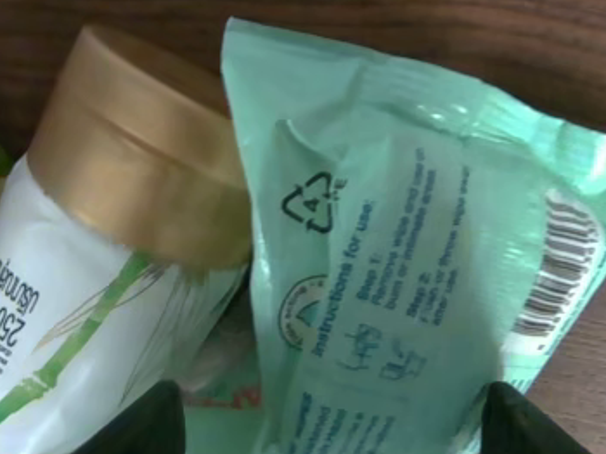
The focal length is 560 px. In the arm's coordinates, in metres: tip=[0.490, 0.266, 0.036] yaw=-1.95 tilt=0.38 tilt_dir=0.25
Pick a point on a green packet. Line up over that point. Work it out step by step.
Green packet: pixel (452, 208)
Spot straight below the gripper: (324, 414)
Error right in the picture ≈ 0.020 m
Error up in the picture ≈ 0.036 m
Picture right, in the arm's axes = (cos(yaw), sin(yaw)) = (cos(-1.95), sin(-1.95)) = (-0.370, -0.929)
Picture up, in the arm's axes = (-sin(yaw), cos(yaw)) = (0.929, -0.370)
Move = error right × picture right + error up × picture up = 0.020 × (-0.370, -0.929) + 0.036 × (0.929, -0.370) = (0.026, -0.032) m
Target = tip + move = (0.490, 0.266) + (0.026, -0.032) = (0.516, 0.234) m
Distance to move = √(0.026² + (-0.032)²) = 0.041 m
Lined up before the move (within 0.02 m)? 0.041 ≥ 0.02, so no
